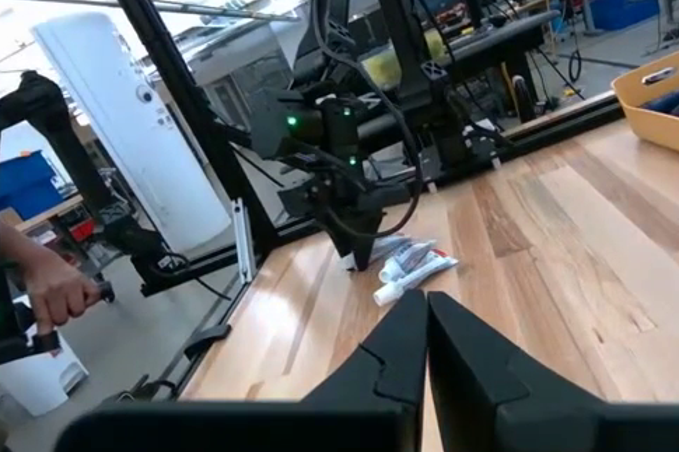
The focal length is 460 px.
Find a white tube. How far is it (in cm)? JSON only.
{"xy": [443, 262], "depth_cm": 49.8}
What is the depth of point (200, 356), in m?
0.563
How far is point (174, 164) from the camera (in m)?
4.058
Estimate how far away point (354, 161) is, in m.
0.552
